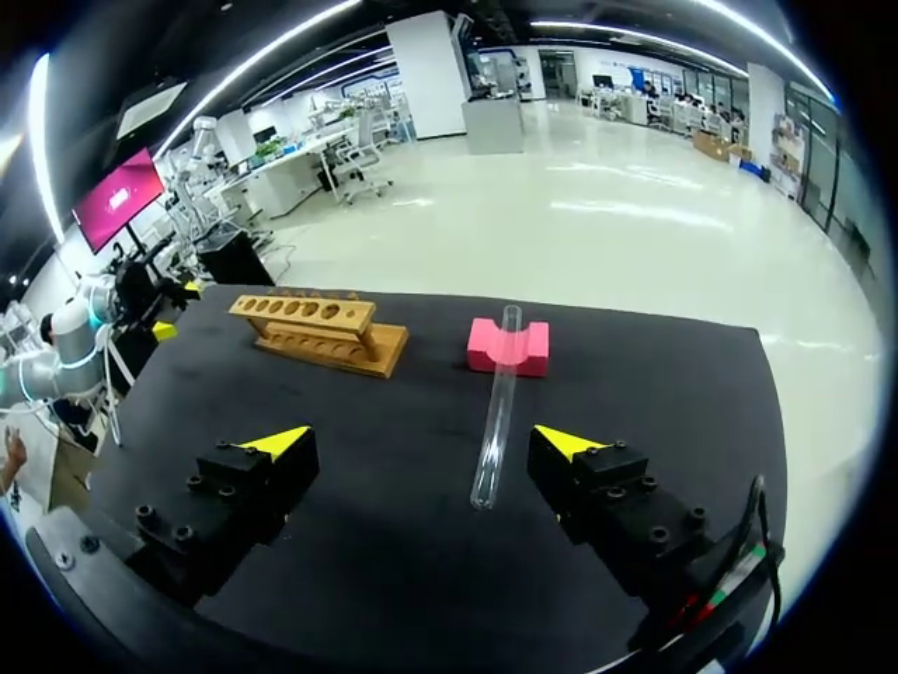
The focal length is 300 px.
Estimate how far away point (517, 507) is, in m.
0.206
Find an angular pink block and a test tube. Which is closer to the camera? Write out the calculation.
Angular pink block: pixel (484, 343), depth ≈ 28.6 cm
Test tube: pixel (484, 487), depth ≈ 22.1 cm
Compare the depths: 22.1 < 28.6
Answer: test tube
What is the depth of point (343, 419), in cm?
29.9
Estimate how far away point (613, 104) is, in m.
3.767
